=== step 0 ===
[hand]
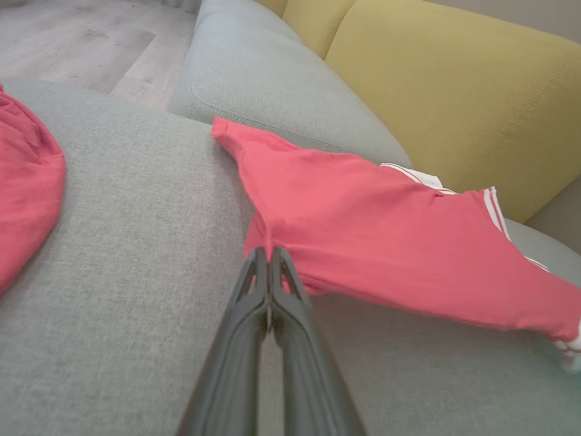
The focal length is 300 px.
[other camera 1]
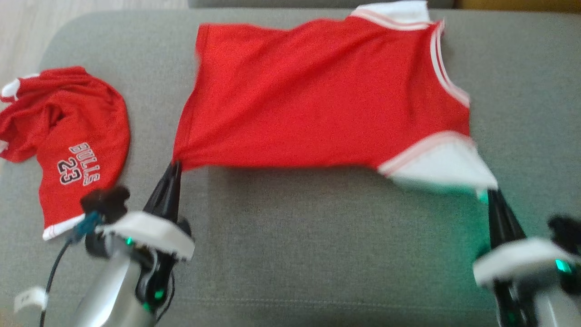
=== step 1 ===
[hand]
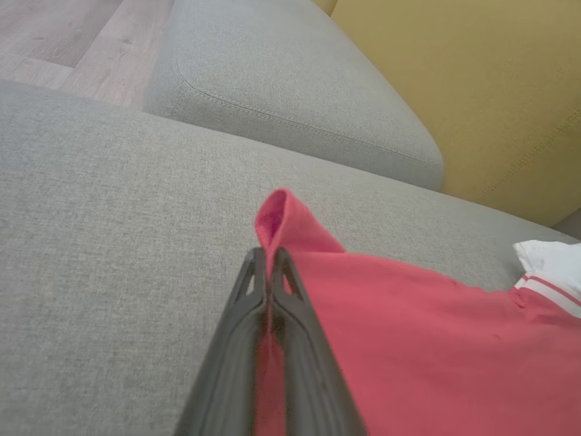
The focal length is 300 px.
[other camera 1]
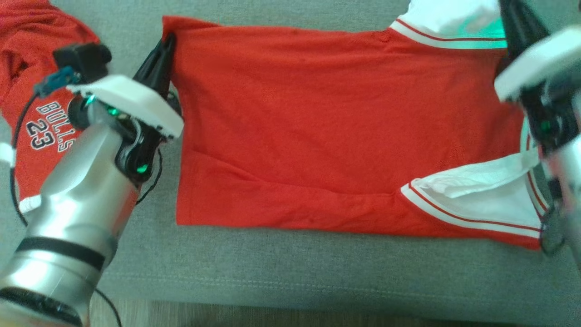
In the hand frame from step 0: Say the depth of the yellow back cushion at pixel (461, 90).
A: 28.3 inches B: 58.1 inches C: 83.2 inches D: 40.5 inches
A
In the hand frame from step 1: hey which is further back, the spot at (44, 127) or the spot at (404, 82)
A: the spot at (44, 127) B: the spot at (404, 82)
B
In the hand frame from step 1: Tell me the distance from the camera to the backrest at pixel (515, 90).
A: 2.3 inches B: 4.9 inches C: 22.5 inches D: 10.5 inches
C
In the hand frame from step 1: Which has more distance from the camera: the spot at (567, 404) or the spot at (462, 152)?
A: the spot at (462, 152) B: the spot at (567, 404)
A
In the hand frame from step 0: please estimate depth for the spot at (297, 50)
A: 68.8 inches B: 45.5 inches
B
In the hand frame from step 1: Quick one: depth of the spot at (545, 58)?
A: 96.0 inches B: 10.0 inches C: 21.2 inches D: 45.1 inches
C
